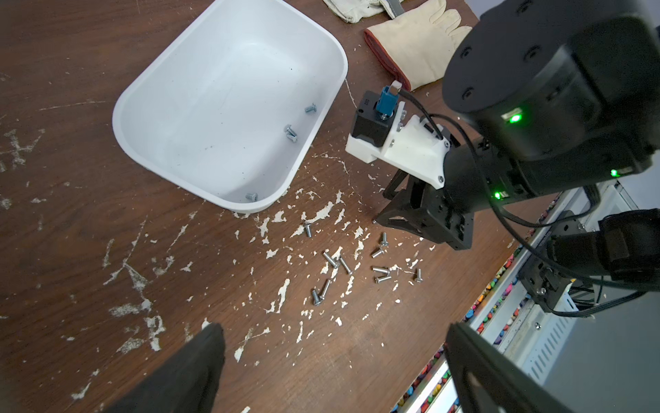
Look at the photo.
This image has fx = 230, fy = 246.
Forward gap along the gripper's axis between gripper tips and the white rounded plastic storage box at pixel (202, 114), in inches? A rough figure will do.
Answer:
9in or so.
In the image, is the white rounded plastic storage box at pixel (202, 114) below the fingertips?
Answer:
No.
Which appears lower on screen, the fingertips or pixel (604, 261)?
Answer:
In the image, the fingertips appear lower than pixel (604, 261).
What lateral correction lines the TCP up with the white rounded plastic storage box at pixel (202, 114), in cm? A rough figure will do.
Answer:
Probably 16cm left.
